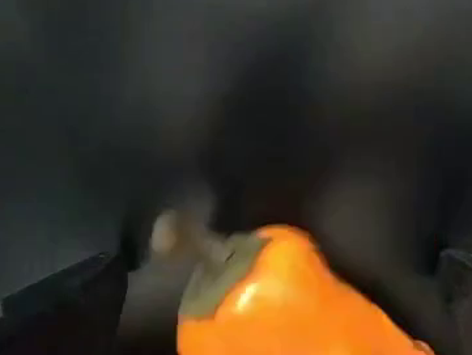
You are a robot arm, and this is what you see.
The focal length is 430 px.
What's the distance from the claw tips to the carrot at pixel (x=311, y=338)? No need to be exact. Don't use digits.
one inch
